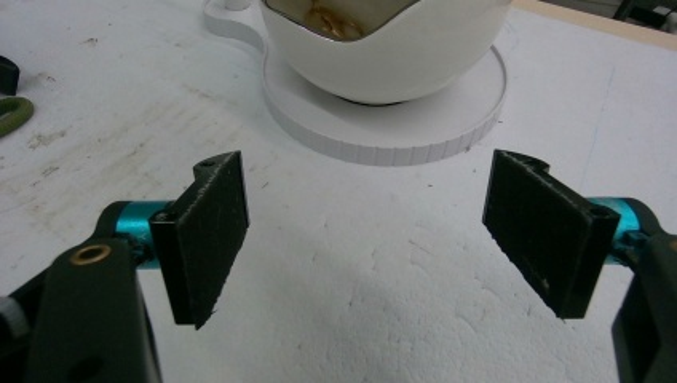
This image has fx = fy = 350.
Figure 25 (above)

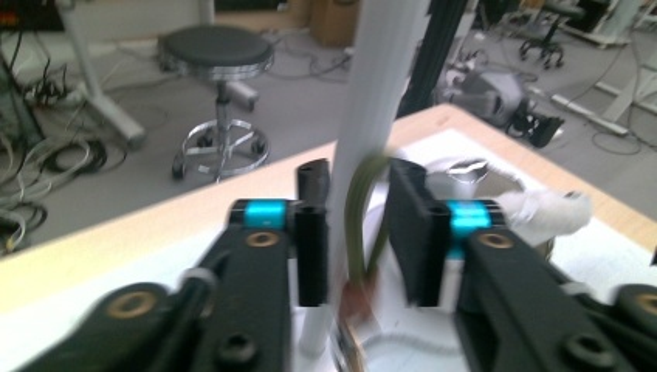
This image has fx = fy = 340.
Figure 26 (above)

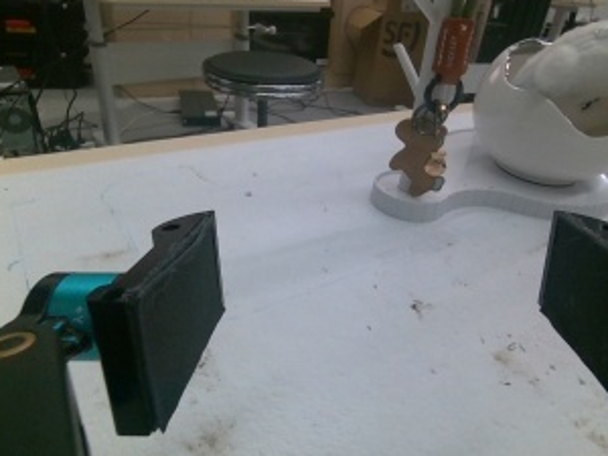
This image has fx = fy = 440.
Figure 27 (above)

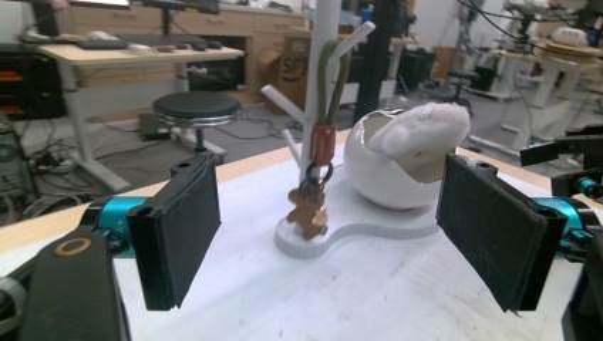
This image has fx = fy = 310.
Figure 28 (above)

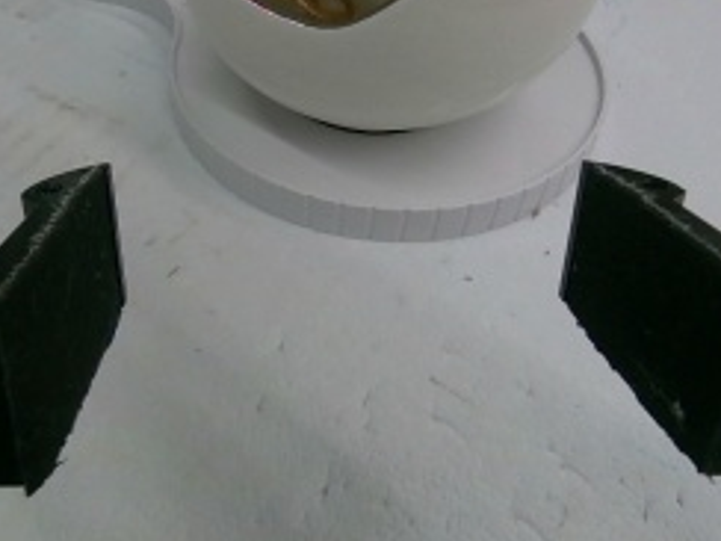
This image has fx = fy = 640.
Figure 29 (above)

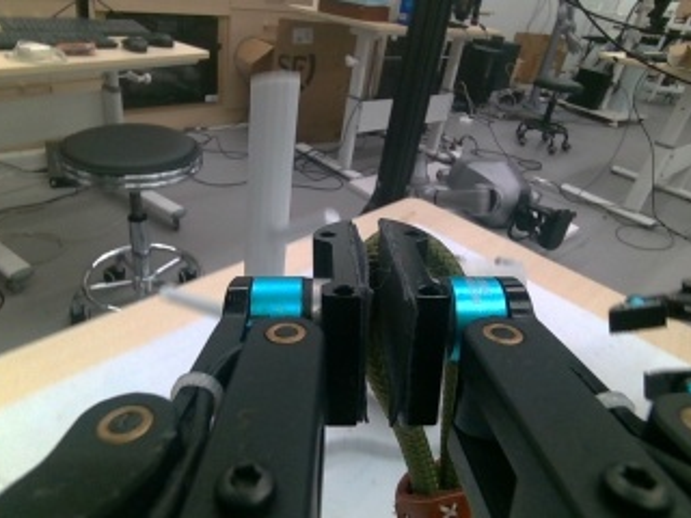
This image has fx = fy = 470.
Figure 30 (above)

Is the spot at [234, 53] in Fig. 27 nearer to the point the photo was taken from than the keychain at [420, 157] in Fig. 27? no
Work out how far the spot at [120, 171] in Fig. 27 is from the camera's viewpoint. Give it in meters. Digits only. 0.350
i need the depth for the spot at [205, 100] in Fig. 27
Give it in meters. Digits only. 2.267
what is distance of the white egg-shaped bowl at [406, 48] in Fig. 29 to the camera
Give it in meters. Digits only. 0.165
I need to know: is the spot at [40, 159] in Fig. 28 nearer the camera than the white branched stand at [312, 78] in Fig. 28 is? no
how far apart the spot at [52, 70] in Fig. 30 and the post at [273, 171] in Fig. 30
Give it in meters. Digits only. 1.211
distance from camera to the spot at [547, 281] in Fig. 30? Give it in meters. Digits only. 0.613
